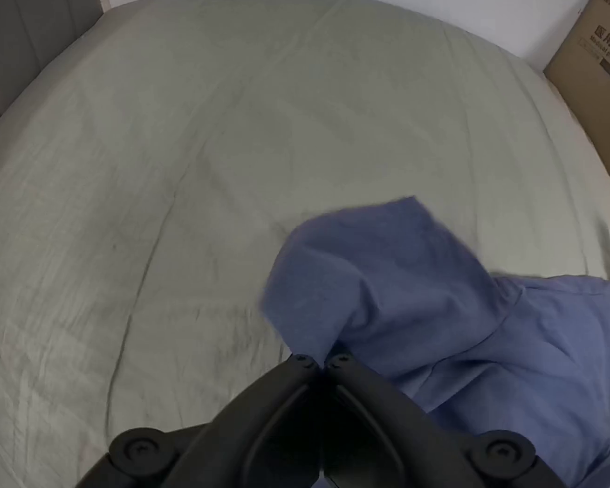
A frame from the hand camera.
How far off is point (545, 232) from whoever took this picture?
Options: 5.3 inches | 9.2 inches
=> 9.2 inches
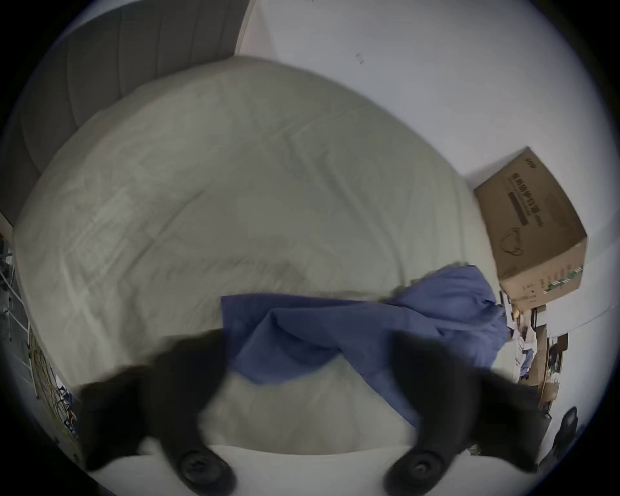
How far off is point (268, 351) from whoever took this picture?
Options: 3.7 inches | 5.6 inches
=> 5.6 inches
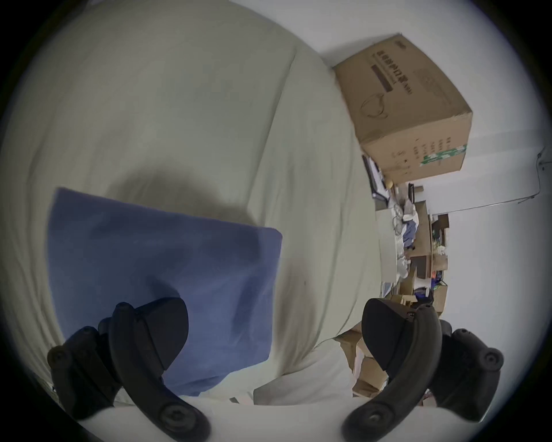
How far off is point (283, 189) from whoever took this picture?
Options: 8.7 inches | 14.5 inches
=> 8.7 inches
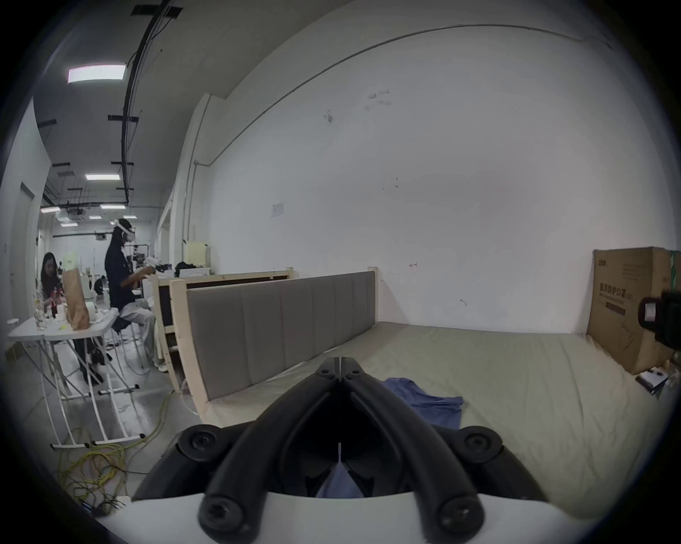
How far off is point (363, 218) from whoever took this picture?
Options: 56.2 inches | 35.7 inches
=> 56.2 inches
